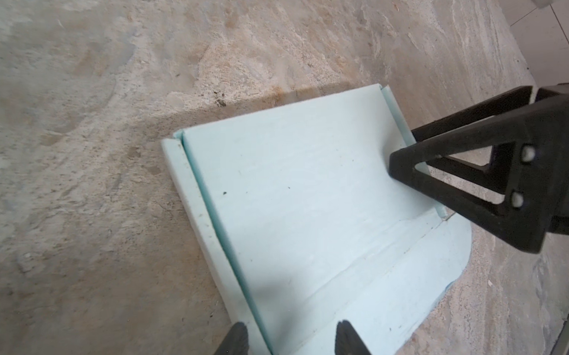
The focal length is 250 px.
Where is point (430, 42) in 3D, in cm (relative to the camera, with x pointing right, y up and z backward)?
(18.5, 15.8, -32.0)

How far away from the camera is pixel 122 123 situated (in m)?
0.142

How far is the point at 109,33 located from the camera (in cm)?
15.3

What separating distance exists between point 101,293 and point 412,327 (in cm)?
16.5

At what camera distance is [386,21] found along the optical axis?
289 millimetres

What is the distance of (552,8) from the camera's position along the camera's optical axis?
468 mm

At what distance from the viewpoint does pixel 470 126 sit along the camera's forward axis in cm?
12.9

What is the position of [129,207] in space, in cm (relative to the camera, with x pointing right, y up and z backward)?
(-8.0, -1.5, -13.1)

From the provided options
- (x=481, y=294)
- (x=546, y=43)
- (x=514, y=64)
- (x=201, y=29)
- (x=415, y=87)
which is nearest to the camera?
(x=201, y=29)

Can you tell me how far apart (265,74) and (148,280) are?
0.149 meters

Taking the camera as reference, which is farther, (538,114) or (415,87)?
(415,87)

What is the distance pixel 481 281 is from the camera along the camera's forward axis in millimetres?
238

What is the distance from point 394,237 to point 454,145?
0.058 metres

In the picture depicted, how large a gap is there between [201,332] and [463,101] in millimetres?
372

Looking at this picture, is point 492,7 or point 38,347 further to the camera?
point 492,7

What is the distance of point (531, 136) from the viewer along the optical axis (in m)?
0.108

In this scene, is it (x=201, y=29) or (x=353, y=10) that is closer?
(x=201, y=29)

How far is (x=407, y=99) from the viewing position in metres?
0.265

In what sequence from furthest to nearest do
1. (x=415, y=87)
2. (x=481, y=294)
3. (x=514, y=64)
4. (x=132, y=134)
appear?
(x=514, y=64), (x=415, y=87), (x=481, y=294), (x=132, y=134)

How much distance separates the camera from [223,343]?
7.8 cm

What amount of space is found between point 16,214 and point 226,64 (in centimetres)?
13.6

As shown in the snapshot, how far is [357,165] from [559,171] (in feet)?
0.288

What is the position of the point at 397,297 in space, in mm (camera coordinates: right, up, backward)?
(65, -65, -138)
